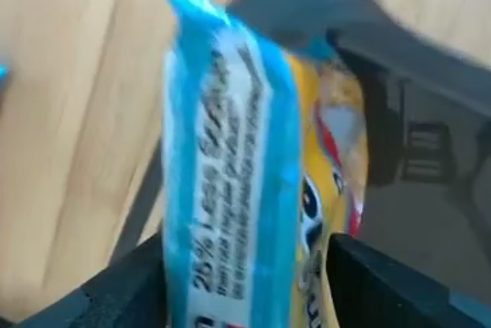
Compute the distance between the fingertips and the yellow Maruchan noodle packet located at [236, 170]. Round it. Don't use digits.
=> Four centimetres.
